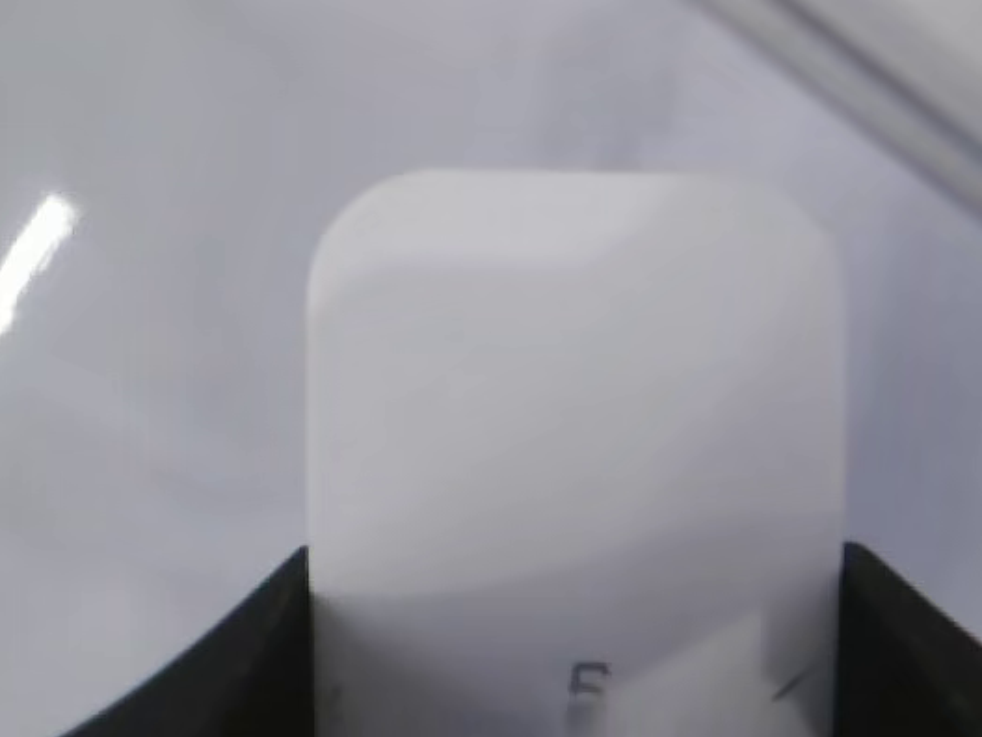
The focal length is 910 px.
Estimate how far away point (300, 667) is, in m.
0.096
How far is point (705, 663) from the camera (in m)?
0.103
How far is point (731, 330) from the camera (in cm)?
9.9
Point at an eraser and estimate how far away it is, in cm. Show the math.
Pixel: (573, 501)
Opposite edges: (309, 530), (841, 530)
Apparent size = 841 − 309 = 532 px
True size ≈ 5.9 cm
Distance from the camera = focal length × true size ÷ apparent size = 910 × 5.9 ÷ 532 = 10.1 cm
